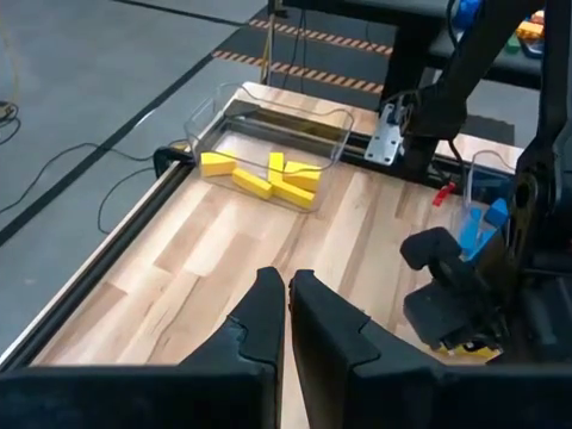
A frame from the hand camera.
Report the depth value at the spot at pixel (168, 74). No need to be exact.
Roughly 260 cm.
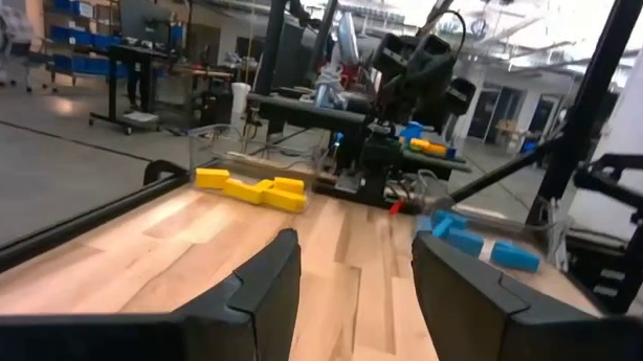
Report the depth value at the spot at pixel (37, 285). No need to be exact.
Roughly 34 cm.
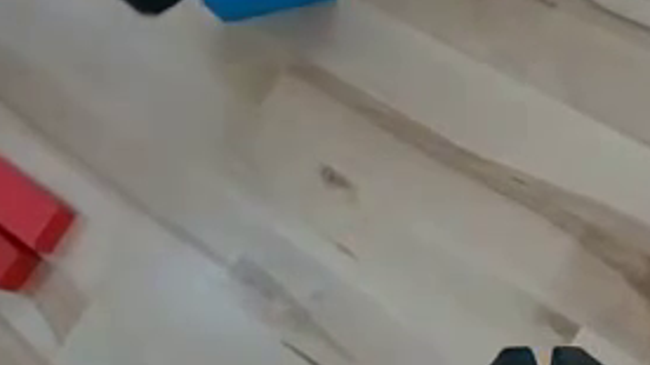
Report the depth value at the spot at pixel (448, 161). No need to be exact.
Roughly 39 cm.
